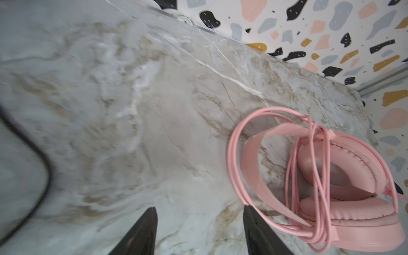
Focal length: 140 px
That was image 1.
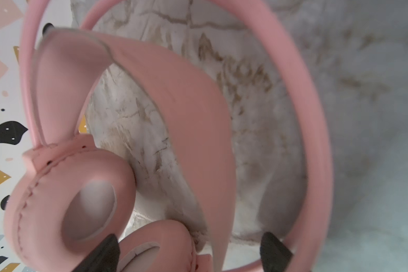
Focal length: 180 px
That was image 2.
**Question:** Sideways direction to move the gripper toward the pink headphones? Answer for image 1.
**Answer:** right

